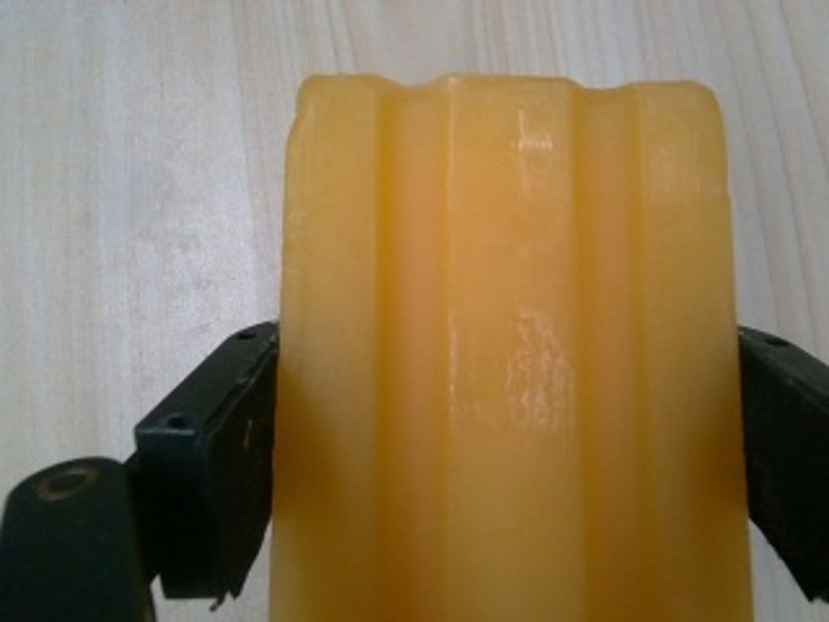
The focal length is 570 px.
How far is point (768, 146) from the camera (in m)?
0.18
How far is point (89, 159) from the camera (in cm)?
17.8
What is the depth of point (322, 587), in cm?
7.7
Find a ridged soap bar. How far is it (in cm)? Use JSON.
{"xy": [509, 449], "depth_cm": 7.6}
